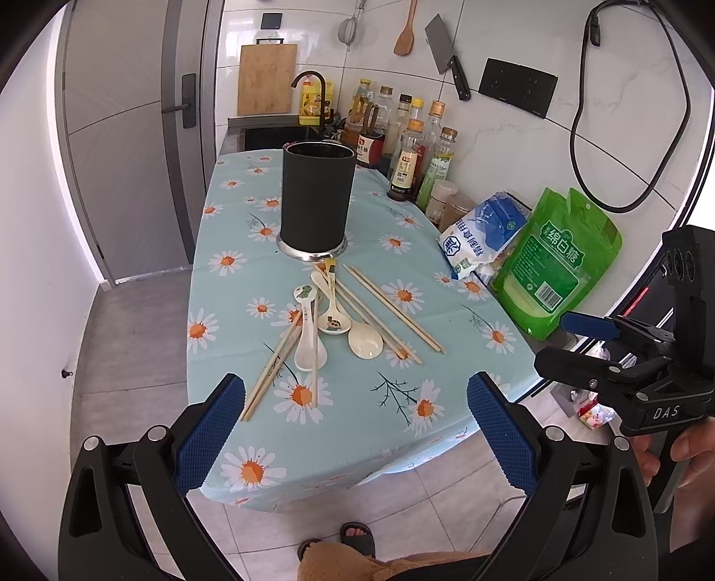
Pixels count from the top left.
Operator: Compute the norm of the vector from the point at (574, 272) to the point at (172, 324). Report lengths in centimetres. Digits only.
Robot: 166.7
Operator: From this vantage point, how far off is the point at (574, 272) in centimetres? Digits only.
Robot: 31.9
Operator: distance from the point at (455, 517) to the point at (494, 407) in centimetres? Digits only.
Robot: 124.6
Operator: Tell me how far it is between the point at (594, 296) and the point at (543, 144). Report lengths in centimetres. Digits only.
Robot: 26.4
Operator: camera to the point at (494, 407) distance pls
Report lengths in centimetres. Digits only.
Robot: 8.7
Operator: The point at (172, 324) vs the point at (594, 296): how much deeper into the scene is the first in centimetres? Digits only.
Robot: 96.7
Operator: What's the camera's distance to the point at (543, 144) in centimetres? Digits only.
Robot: 33.6
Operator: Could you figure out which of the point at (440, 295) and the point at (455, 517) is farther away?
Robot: point at (455, 517)
